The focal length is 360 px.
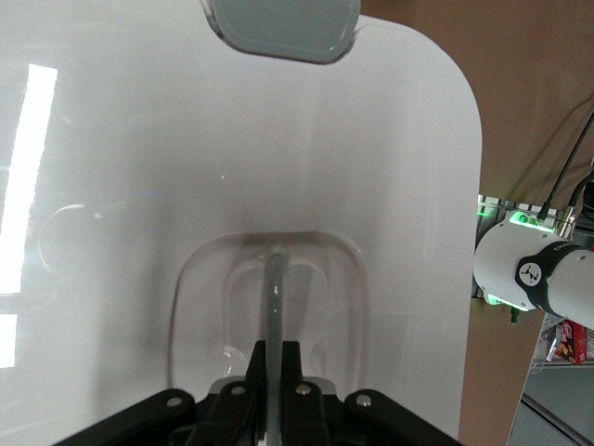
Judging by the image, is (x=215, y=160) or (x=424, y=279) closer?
(x=215, y=160)

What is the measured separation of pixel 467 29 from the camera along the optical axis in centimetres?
56.8

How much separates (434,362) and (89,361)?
0.603 feet

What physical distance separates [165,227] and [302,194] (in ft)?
0.231

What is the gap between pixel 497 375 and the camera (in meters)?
0.766

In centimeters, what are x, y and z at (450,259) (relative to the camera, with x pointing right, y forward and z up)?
(8.8, 21.0, -1.9)

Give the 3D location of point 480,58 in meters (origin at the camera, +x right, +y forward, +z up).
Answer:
(0.297, 0.586, 0.277)

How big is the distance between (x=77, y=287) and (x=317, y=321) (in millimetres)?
118

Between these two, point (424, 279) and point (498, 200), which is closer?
point (424, 279)

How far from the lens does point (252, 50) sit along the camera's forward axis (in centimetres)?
16.9

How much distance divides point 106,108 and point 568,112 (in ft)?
2.636

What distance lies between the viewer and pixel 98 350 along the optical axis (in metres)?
0.165

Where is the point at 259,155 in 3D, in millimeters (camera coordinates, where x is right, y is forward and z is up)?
(-20, 182, 36)

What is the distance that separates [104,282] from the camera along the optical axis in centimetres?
16.5

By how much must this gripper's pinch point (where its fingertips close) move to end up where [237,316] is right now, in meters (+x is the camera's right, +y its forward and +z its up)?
(-0.022, 0.018, 0.017)

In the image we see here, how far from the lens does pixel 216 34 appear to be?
6.45 inches

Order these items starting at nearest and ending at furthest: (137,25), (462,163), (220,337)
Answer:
(137,25), (220,337), (462,163)

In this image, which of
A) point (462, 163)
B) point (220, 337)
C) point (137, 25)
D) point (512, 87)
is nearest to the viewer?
point (137, 25)

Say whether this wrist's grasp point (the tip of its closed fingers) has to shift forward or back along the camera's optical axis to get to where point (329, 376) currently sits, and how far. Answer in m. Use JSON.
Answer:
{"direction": "forward", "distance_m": 0.035}

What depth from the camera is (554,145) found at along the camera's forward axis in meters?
0.680

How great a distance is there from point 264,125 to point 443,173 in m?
0.105

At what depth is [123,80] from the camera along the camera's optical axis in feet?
0.516

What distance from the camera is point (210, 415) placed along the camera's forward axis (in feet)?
0.324

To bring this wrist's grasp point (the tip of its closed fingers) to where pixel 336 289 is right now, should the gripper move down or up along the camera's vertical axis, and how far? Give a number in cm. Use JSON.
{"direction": "up", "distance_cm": 2.8}

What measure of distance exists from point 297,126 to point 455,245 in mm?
114

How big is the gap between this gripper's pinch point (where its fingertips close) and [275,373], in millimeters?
24
